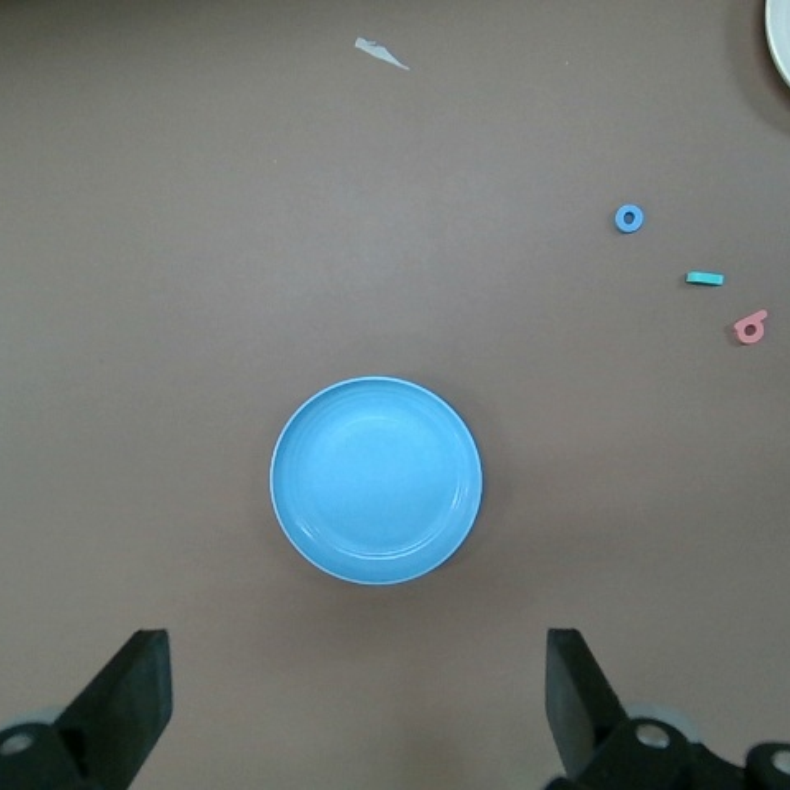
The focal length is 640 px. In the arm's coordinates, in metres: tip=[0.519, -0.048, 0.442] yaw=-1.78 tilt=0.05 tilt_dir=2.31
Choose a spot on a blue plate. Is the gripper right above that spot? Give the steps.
Blue plate: pixel (374, 464)
Spot straight below the gripper: (403, 407)
Error right in the picture ≈ -0.029 m
Error up in the picture ≈ -0.055 m
Picture right, in the arm's axes = (cos(yaw), sin(yaw)) = (cos(-1.78), sin(-1.78)) = (-0.208, -0.978)
Picture up, in the arm's axes = (-sin(yaw), cos(yaw)) = (0.978, -0.208)
Move = error right × picture right + error up × picture up = -0.029 × (-0.208, -0.978) + (-0.055) × (0.978, -0.208) = (-0.048, 0.040) m
Target = tip + move = (0.519, -0.048) + (-0.048, 0.040) = (0.471, -0.008) m
Length of the move = √((-0.048)² + 0.040²) = 0.062 m
Lined up (within 0.02 m)? 0.062 ≥ 0.02, so no
